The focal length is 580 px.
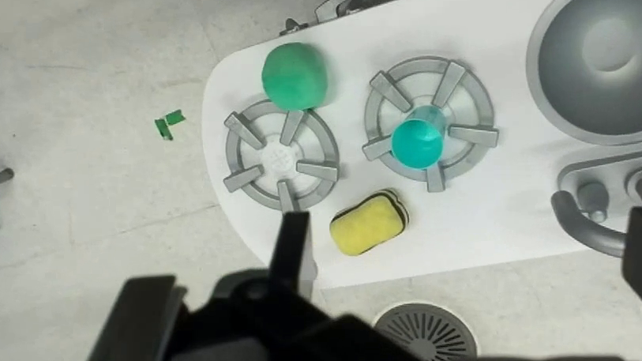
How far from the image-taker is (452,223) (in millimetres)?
648

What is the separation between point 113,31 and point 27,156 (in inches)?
16.65

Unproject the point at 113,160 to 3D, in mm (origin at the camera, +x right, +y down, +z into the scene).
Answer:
(-476, -46, 1382)

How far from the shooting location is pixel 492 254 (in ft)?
2.12

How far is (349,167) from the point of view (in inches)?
25.98

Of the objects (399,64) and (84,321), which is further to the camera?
(84,321)

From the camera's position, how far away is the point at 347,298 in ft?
4.28

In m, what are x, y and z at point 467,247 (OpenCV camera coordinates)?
(0.169, 0.077, 0.653)

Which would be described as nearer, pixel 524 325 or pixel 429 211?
pixel 429 211

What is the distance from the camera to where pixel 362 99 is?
0.62 metres

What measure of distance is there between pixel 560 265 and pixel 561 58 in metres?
0.69

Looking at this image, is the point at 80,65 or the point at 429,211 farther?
the point at 80,65

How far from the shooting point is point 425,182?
63.0cm

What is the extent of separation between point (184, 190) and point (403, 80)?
866mm

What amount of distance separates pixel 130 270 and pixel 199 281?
189 millimetres

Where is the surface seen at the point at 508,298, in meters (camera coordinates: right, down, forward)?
(0.395, 0.249, 1.191)

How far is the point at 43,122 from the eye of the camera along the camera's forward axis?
1.40 m

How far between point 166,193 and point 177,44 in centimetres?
35.0

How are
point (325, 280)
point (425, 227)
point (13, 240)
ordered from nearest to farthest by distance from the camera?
point (425, 227) → point (325, 280) → point (13, 240)

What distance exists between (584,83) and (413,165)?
0.19 m

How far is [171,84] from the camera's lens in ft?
4.12

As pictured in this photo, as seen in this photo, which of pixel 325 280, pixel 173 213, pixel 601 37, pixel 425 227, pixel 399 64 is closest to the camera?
pixel 601 37

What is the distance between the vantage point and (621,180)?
21.91 inches
